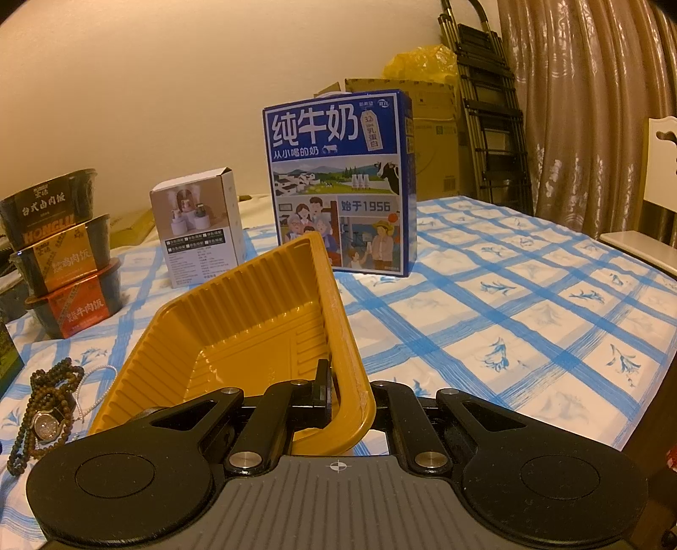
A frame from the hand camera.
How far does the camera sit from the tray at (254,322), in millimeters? 344 millimeters.
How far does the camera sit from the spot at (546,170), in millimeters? 1374 millimeters.
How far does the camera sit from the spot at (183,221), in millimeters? 479 millimeters.
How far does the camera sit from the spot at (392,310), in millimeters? 393 millimeters.
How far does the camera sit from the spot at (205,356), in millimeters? 335 millimeters.
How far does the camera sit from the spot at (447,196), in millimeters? 999 millimeters.
